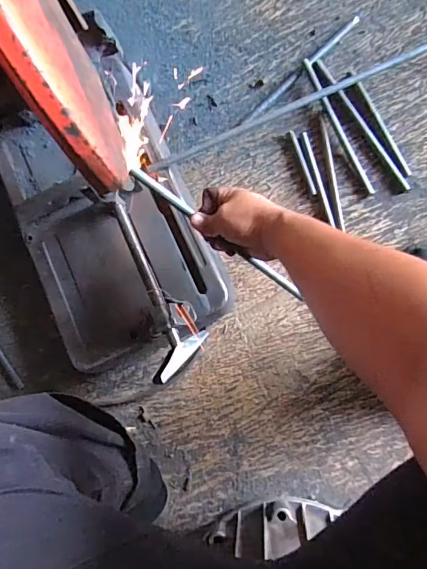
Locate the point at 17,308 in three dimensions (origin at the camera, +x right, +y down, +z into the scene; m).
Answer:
(-0.333, 0.040, 0.723)

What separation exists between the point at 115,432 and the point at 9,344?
28.0 cm

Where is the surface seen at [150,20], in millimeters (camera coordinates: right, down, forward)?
(-110, -463, 744)

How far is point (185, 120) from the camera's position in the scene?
2.332 ft

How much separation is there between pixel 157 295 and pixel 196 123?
318 mm

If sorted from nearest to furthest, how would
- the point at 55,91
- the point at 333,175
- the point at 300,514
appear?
the point at 55,91 → the point at 300,514 → the point at 333,175

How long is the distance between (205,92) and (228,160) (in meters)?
0.127

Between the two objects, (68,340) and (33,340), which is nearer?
(68,340)

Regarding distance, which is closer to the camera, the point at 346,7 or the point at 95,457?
the point at 95,457

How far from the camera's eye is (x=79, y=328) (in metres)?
0.627

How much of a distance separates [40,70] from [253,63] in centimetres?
53.7

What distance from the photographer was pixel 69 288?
0.638m

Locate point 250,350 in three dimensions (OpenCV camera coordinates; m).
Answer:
(0.057, 0.102, 0.661)

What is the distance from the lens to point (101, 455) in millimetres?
512

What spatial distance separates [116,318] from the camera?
2.032 feet

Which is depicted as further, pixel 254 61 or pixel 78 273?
pixel 254 61

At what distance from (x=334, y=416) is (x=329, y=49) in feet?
1.899

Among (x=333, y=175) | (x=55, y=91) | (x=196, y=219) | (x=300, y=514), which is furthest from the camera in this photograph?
(x=333, y=175)

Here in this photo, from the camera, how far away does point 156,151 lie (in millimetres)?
645

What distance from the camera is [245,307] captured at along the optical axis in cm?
67.0

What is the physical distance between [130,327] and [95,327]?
58 mm

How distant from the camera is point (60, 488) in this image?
0.343m

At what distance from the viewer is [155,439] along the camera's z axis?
66.2 centimetres
